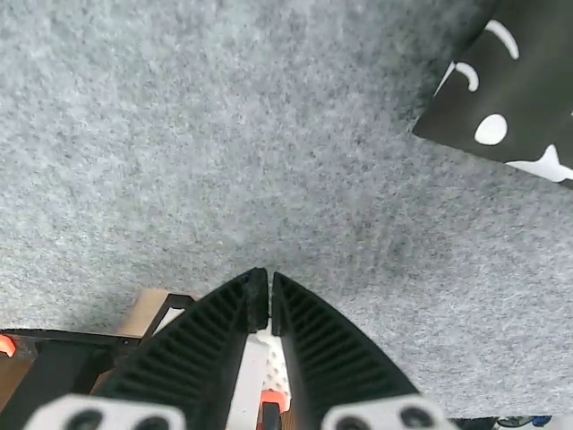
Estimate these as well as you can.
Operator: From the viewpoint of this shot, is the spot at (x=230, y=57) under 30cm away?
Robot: yes
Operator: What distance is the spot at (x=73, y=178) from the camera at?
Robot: about 19.4cm
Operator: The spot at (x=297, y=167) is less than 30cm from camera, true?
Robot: yes
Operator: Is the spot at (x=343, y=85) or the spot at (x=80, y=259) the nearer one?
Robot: the spot at (x=343, y=85)
